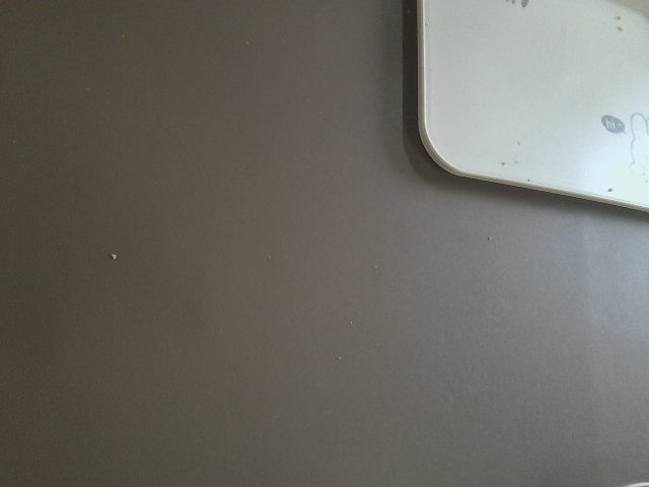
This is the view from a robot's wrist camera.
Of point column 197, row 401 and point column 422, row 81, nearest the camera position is point column 197, row 401.
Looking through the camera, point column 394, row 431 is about 288 millimetres away.
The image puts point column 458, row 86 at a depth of 356 millimetres.
